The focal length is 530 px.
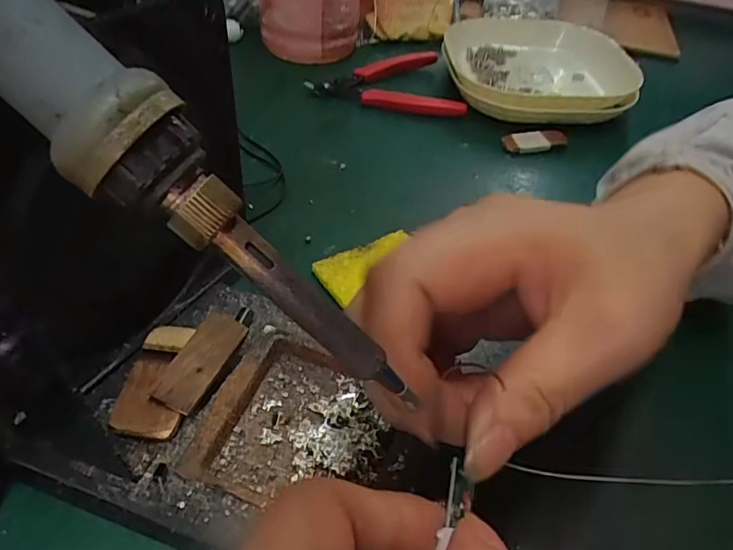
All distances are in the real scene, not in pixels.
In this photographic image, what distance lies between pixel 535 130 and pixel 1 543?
0.364 meters

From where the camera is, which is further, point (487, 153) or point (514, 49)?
point (514, 49)

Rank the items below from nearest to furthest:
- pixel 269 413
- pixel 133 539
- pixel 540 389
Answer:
1. pixel 540 389
2. pixel 133 539
3. pixel 269 413

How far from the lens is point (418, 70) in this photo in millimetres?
437

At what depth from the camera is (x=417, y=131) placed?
14.57 inches

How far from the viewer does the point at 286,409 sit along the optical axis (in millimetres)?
207

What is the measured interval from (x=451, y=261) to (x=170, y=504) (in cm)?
12.2

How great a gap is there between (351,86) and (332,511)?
0.345 m

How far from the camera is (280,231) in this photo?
29.2 cm

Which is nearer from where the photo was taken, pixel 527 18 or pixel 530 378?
pixel 530 378

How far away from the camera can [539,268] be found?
0.143 meters

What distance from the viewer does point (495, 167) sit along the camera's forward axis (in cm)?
34.9

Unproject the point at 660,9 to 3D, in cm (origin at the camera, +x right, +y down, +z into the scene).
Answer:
(32.2, -29.1, 57.8)

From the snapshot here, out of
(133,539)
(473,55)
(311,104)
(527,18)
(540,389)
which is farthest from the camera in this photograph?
(527,18)

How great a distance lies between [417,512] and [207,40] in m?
0.164

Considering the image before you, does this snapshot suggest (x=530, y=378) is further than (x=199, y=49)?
No

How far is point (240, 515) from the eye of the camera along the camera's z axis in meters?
0.170

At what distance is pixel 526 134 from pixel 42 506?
13.30 inches

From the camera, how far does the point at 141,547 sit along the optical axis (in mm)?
172

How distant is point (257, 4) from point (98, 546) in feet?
1.393

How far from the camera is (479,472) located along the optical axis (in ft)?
0.441

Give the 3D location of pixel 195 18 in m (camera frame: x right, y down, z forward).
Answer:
(-0.058, -0.087, 0.178)

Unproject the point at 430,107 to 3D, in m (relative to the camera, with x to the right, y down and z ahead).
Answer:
(0.046, -0.121, 0.382)
